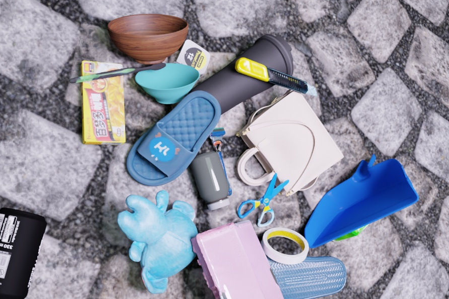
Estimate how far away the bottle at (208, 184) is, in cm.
89.8
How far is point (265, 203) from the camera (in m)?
0.921
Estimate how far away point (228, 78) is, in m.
0.882
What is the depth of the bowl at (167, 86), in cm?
88.3
